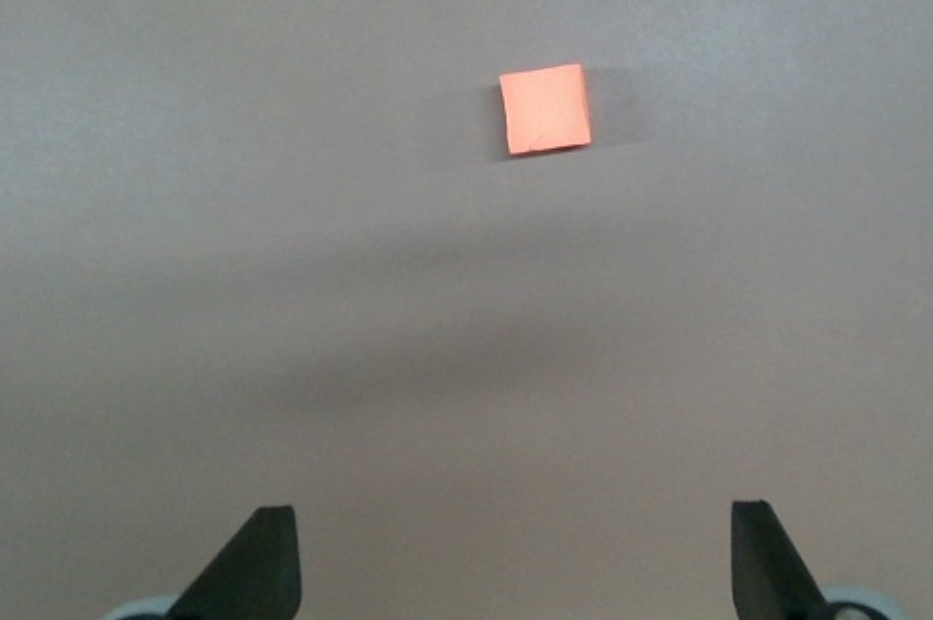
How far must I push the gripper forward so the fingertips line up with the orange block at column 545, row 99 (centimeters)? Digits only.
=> 41.5
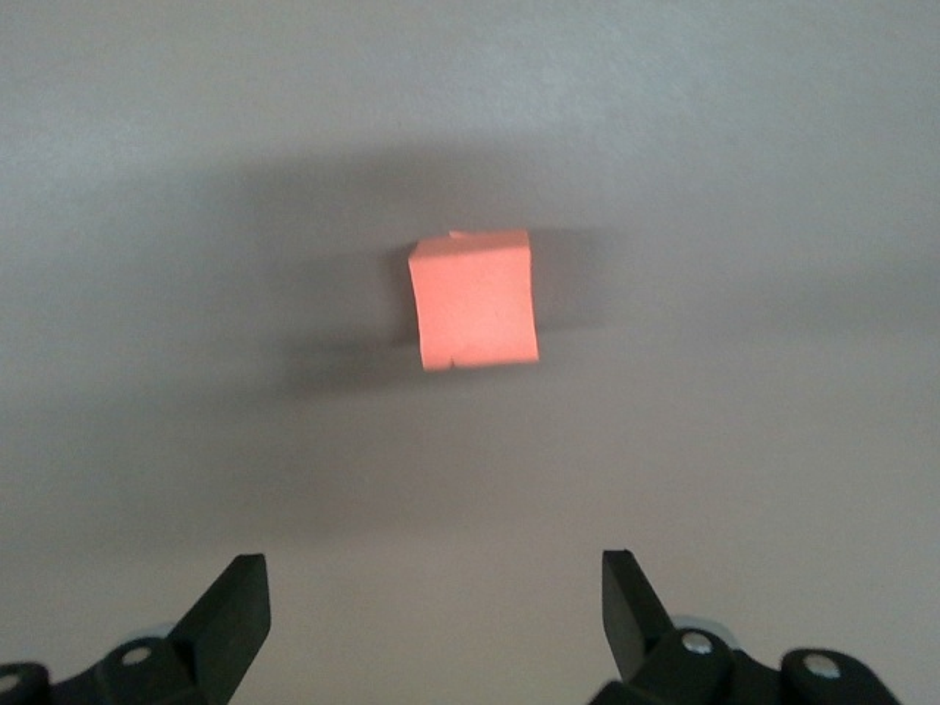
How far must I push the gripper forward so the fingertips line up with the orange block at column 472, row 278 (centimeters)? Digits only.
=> 14.3
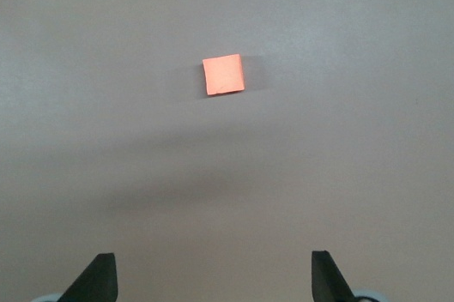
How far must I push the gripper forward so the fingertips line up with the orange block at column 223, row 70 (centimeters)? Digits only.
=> 41.5
